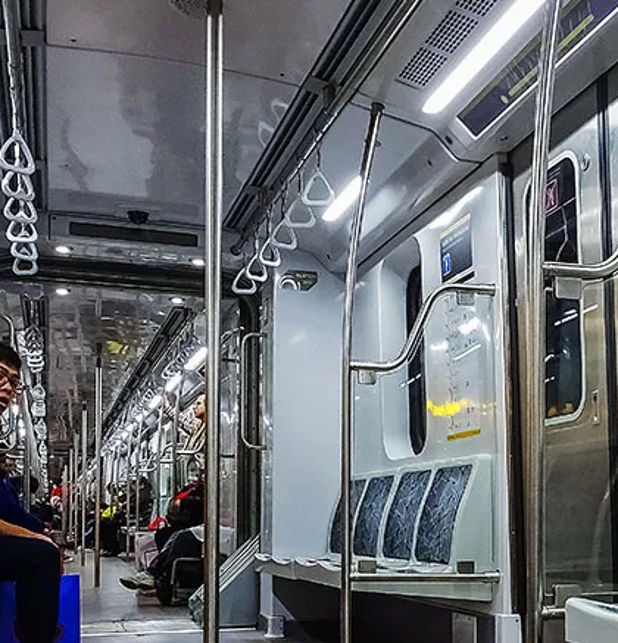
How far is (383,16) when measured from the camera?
362 centimetres

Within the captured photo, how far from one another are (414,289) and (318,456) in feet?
4.13

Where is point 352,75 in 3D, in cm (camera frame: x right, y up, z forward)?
(17, 96, 393)

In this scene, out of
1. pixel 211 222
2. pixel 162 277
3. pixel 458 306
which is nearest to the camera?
pixel 211 222

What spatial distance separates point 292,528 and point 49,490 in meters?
23.3

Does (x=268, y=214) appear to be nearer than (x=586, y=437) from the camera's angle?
No

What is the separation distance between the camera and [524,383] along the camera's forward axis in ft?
14.3

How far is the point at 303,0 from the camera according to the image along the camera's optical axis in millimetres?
3618

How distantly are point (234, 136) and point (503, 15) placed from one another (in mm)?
1769

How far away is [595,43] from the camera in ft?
11.5

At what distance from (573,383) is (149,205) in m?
3.14

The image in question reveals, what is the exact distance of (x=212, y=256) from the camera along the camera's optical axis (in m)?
3.10

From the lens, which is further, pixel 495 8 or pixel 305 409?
pixel 305 409

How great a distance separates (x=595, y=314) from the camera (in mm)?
3700

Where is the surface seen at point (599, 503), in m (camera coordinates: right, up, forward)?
(1.05, -0.66, 3.59)

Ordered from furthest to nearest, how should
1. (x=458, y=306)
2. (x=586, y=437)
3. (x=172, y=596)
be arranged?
(x=172, y=596)
(x=458, y=306)
(x=586, y=437)

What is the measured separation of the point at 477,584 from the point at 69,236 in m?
3.49

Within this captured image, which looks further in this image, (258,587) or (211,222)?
(258,587)

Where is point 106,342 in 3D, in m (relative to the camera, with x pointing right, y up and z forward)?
(-2.19, -0.22, 10.85)

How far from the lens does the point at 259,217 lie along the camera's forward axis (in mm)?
6122

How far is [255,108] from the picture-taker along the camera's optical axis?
4.61 meters

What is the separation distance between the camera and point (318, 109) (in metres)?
4.59

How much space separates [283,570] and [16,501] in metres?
1.62
